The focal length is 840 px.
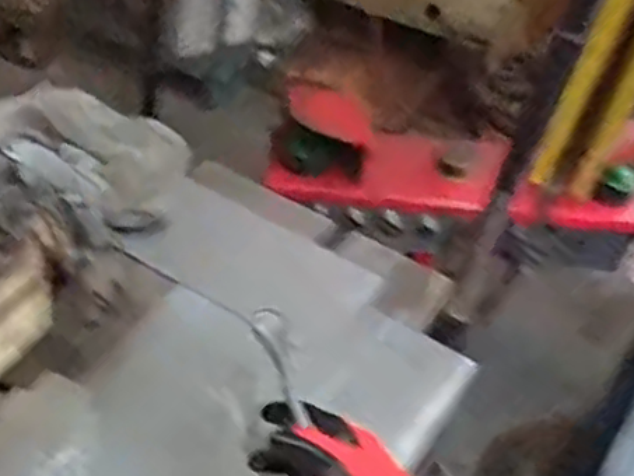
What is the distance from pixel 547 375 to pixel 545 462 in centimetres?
21.1

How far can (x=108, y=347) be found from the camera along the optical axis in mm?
726

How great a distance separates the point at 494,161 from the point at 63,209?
0.72 meters

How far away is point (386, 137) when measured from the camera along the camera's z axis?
1325mm

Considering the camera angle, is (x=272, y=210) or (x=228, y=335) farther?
(x=272, y=210)

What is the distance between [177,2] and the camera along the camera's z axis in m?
2.50

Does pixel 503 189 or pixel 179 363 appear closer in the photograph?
pixel 179 363

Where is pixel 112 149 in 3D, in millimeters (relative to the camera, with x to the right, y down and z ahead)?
(-208, -91, 843)

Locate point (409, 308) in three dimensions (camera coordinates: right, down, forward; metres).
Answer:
(0.084, 0.068, 0.836)

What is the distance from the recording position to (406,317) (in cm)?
83.1

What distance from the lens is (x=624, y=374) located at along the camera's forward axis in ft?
6.17

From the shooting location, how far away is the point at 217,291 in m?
0.80

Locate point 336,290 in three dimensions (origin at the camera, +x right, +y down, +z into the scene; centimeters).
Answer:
(1.6, 5.1, 83.2)

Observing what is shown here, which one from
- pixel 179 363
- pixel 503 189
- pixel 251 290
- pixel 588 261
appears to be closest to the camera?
pixel 179 363

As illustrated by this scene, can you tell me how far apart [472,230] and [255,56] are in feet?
5.26

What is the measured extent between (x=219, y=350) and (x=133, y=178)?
0.21 meters

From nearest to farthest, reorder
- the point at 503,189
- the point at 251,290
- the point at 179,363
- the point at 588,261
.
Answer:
the point at 179,363, the point at 251,290, the point at 503,189, the point at 588,261

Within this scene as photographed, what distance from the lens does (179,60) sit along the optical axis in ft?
8.71

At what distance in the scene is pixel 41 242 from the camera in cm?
59.8

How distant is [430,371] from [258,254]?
0.19 metres

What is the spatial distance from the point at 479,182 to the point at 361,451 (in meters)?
0.81

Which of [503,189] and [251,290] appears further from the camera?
[503,189]

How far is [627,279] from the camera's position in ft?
5.05
